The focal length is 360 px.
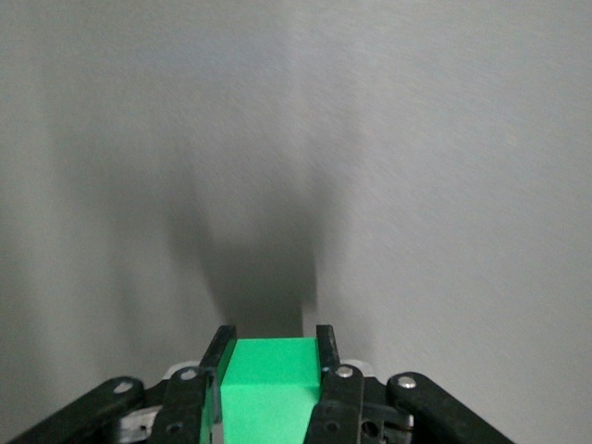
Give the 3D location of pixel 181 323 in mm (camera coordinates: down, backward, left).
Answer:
(48, -177, 58)

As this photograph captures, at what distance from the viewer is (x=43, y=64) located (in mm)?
157

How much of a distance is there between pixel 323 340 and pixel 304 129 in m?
0.091

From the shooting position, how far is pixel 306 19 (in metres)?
0.152

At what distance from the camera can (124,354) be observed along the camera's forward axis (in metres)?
0.180

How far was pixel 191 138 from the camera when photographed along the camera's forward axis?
16.2 centimetres

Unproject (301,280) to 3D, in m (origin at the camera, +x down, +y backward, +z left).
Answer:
(0.026, -0.173, -0.001)

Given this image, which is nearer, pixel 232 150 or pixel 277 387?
pixel 277 387

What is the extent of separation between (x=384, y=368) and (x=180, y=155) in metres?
0.143

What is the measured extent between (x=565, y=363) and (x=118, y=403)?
0.199m

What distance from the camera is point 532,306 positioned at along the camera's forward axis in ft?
0.564

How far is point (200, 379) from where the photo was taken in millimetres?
116

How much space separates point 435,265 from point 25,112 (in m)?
0.201

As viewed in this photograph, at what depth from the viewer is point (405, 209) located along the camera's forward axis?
166 millimetres

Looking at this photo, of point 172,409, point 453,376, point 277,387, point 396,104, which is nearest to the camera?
point 172,409

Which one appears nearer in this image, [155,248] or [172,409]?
[172,409]

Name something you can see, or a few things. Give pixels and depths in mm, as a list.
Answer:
- green cube (267,385): 121 mm

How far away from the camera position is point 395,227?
16.7cm
